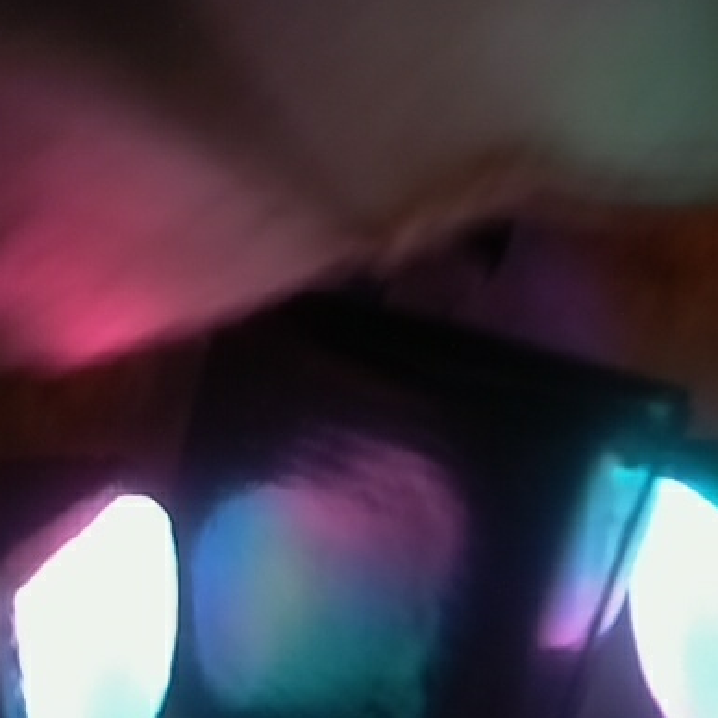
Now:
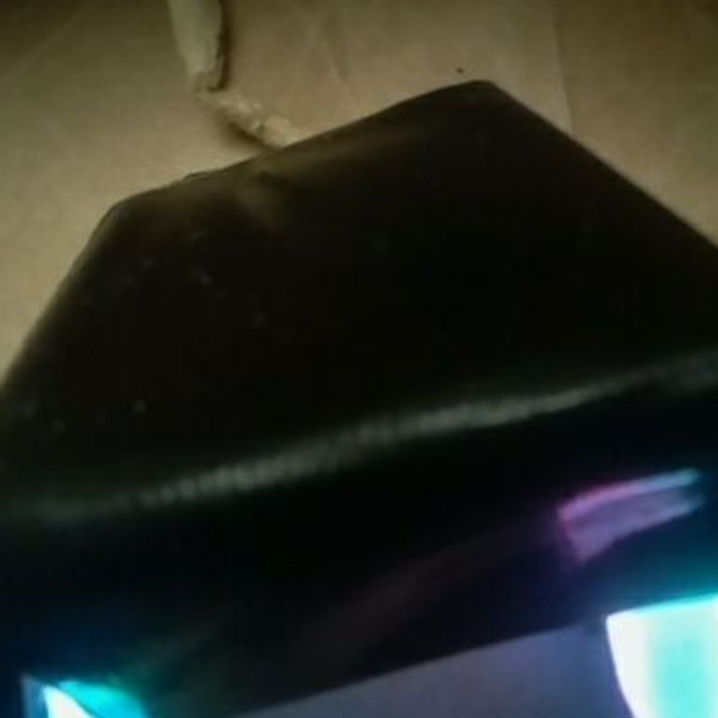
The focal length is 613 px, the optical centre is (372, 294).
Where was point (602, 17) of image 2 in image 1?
out of view
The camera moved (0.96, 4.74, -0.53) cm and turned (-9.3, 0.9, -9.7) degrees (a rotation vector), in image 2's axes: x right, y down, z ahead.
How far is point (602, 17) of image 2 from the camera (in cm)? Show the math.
In image 1: out of view, so can't triangulate
Depth by eye ≈ 8.2 cm
